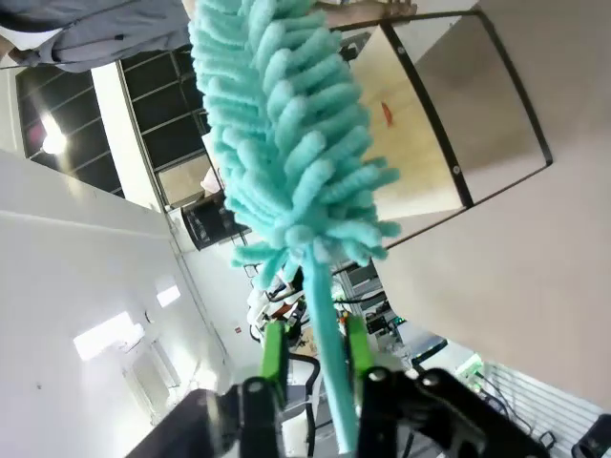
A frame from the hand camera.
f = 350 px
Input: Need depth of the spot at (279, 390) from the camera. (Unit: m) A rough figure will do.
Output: Approximately 0.10 meters.
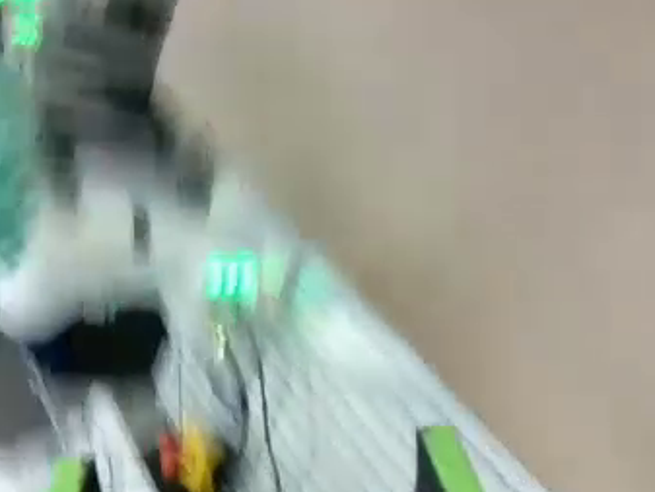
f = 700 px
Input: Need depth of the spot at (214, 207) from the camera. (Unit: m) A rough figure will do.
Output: Approximately 1.14 meters.
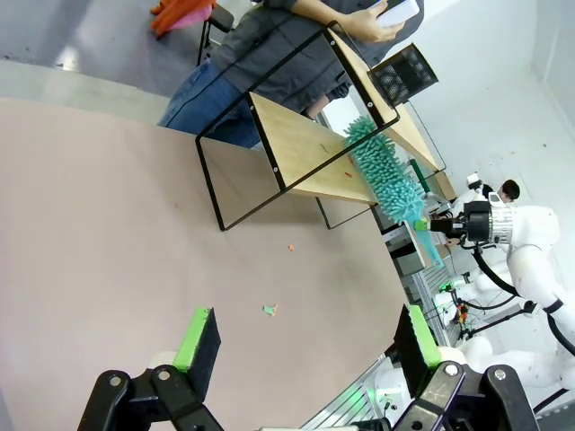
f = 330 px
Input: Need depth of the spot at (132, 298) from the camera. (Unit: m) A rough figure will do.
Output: Approximately 0.40 meters.
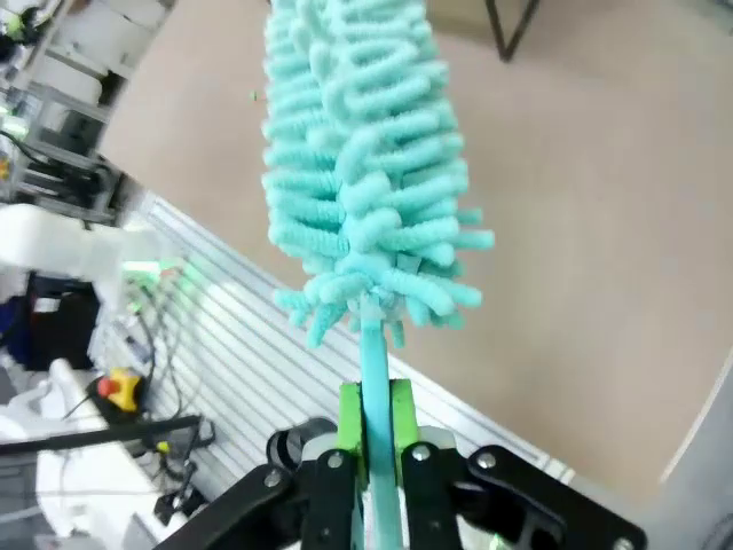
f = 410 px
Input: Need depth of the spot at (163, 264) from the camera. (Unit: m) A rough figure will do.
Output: Approximately 0.82 meters.
